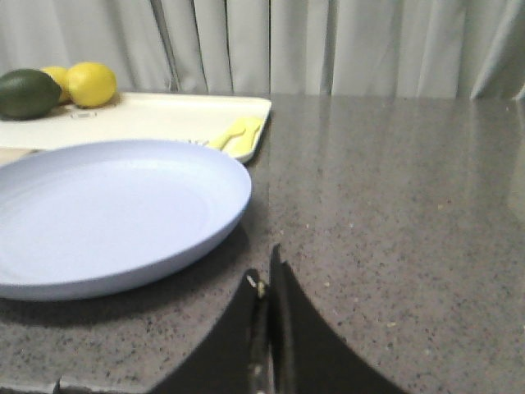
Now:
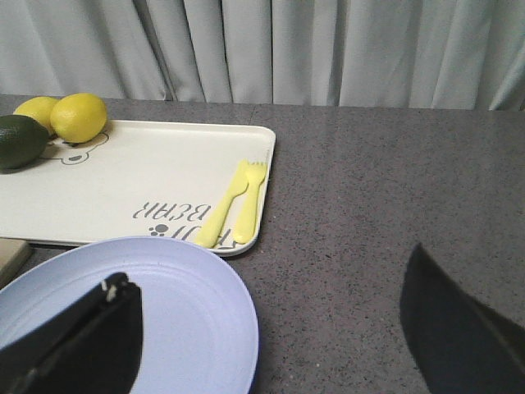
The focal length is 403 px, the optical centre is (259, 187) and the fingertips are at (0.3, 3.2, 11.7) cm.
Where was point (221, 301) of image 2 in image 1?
[217, 179]
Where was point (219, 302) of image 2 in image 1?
[215, 180]
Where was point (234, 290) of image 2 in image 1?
[230, 169]
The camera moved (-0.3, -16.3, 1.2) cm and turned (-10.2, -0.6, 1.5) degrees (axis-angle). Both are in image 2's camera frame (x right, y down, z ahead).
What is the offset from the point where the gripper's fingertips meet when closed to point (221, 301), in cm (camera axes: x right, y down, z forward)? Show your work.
Same point in image 1: (217, 179)
Lens distortion: small
With the camera's turn undone = (217, 179) rotated by (10.2, 0.6, -1.5) degrees = (219, 107)
Parallax in y = 107 - 301 = -194 px
Pixels from centre = 107 - 187 = -80 px
Depth = (focal length * move down - pixels from centre * move ahead) / parallax = (403 * (-16.3) - (-80) * 1.2) / (-194) = (-6568.9 - (-96)) / (-194) = -6472.9 / (-194) = 33.4 cm
Right of the camera = (x - centre x) * depth / focal length = (221 - 259) * 33.4 / 403 = -3.1 cm
Down from the camera = (y - centre y) * depth / focal length = (301 - 187) * 33.4 / 403 = 9.4 cm
Offset = (right, down, depth) - fingertips = (-3.1, 9.4, 33.4) - (0.3, 3.2, 11.7) = (-3.4, 6.2, 21.7) cm
Between the fingers? no
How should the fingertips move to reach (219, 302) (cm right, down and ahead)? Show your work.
Same point in image 1: (215, 180)
Lens distortion: small
With the camera's turn undone = (215, 180) rotated by (10.2, 0.6, -1.5) degrees = (217, 108)
Parallax in y = 108 - 302 = -194 px
Pixels from centre = 108 - 187 = -79 px
Depth = (focal length * move down - pixels from centre * move ahead) / parallax = (403 * (-16.3) - (-79) * 1.2) / (-194) = (-6568.9 - (-94.8)) / (-194) = -6474.1 / (-194) = 33.4 cm
Right of the camera = (x - centre x) * depth / focal length = (219 - 259) * 33.4 / 403 = -3.3 cm
Down from the camera = (y - centre y) * depth / focal length = (302 - 187) * 33.4 / 403 = 9.5 cm
Offset = (right, down, depth) - fingertips = (-3.3, 9.5, 33.4) - (0.3, 3.2, 11.7) = (-3.6, 6.3, 21.7) cm
Between the fingers? no
